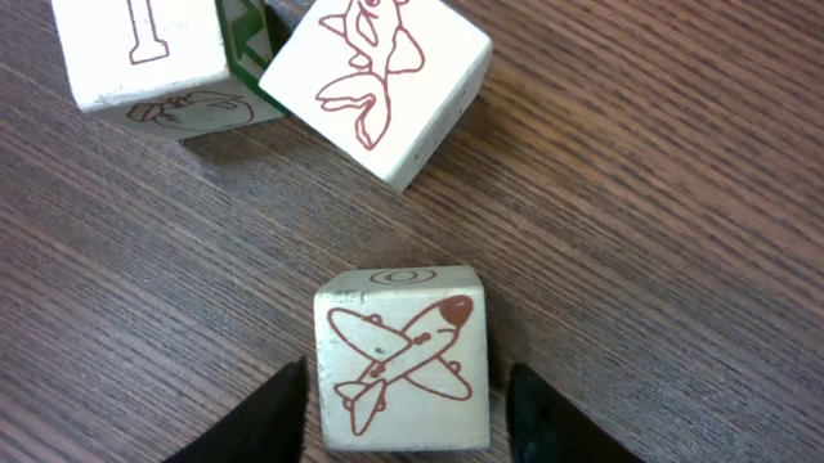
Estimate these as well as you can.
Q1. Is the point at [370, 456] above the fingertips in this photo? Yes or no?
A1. No.

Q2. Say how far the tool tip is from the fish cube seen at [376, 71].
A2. 6.6cm.

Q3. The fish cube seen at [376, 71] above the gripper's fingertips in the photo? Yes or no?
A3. Yes.

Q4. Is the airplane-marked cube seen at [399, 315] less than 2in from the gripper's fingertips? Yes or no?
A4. Yes.

